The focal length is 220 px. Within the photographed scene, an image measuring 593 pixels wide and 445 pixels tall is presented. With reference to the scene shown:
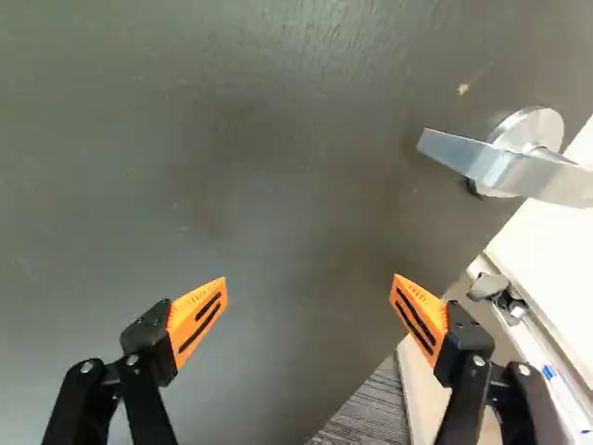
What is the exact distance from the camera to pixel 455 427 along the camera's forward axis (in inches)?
3.06

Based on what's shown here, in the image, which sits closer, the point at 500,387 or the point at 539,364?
the point at 500,387

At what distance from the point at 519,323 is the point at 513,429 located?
0.639 m

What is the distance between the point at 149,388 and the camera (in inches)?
3.58

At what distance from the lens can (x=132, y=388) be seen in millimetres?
91

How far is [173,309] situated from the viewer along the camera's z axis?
136mm

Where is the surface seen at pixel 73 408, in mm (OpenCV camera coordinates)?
(-91, 69, 82)

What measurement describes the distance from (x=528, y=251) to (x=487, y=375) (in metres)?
0.711

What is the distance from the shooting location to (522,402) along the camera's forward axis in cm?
8.8

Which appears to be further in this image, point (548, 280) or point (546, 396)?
point (548, 280)

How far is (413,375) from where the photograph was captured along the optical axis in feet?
3.278

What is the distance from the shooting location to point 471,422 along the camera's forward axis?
0.079 metres

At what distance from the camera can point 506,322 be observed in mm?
540

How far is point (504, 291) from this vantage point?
57.6 cm

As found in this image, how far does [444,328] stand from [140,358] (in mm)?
155

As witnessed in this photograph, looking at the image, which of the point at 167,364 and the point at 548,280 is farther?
the point at 548,280

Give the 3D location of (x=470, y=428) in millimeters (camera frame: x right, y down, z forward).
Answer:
(60, 71, 77)

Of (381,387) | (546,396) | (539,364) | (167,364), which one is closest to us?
(546,396)

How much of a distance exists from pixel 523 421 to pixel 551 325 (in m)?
0.611

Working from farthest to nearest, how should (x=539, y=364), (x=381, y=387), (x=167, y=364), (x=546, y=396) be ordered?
(x=381, y=387), (x=539, y=364), (x=167, y=364), (x=546, y=396)

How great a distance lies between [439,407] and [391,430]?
0.211 metres

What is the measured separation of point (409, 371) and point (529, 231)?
2.572 ft

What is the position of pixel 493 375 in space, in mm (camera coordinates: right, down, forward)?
(86, 66, 98)
